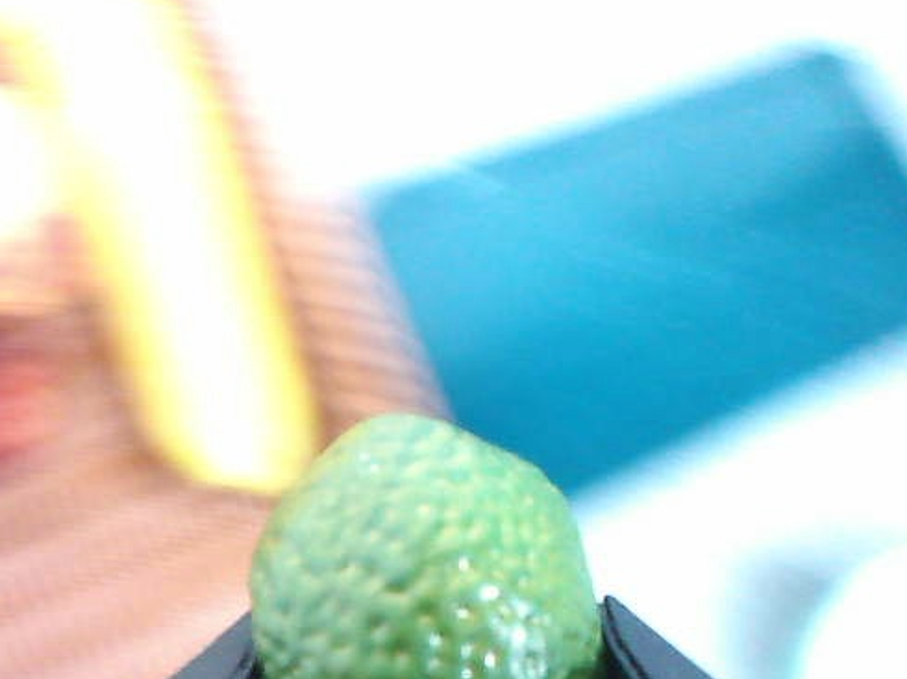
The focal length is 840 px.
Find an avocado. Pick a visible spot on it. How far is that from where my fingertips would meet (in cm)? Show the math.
Where the fingertips would meet: at (450, 622), depth ≈ 12.3 cm
Avocado: at (426, 670), depth ≈ 8.8 cm
Forward = object depth - fingertip depth = 8.8 - 12.3 = -3.5 cm
Right of the fingertips ≈ -0.3 cm
Down from the fingertips ≈ -0.4 cm
Distance = √(forward² + right² + down²) = √((-3.5)² + (-0.3)² + (-0.4)²) = 3.5 cm
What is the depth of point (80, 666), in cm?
28.2
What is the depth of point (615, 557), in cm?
32.8
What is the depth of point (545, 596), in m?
0.096
